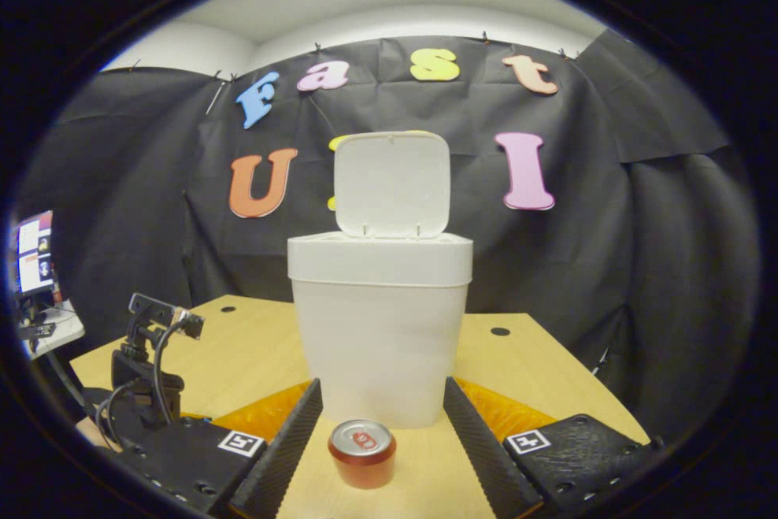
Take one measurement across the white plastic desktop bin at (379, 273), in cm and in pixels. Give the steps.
Actual span ≈ 17.6 cm
Edge pixels: (291, 279), (470, 279)
Apparent span = 470 − 291 = 179 px
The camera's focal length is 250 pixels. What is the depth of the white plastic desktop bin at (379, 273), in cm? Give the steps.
Depth = focal length × actual span ÷ apparent span = 250 × 17.6 ÷ 179 = 24.6 cm
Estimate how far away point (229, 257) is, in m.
0.880
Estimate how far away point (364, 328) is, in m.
0.245
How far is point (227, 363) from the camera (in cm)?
41.3
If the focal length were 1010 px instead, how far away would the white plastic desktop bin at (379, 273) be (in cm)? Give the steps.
Depth = focal length × actual span ÷ apparent span = 1010 × 17.6 ÷ 179 = 99.3 cm
